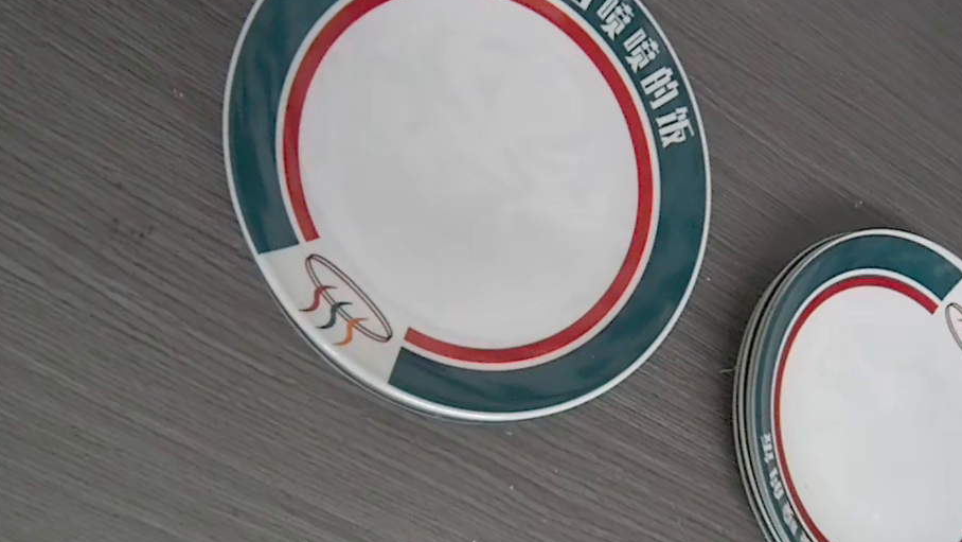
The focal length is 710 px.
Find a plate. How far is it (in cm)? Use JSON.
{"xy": [463, 115], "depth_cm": 30.3}
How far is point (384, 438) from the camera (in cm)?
30.0
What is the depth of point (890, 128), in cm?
41.9
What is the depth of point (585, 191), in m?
0.314
